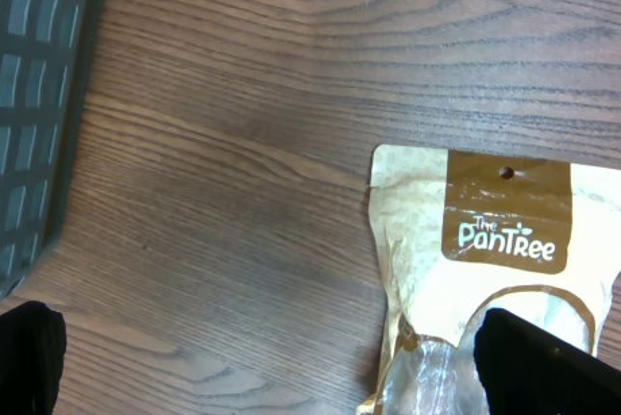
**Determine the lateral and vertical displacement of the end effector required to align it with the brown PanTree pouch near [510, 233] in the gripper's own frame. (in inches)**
Right: 5.5 in / down: 2.7 in

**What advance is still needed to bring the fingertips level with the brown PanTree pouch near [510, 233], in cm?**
13.7 cm

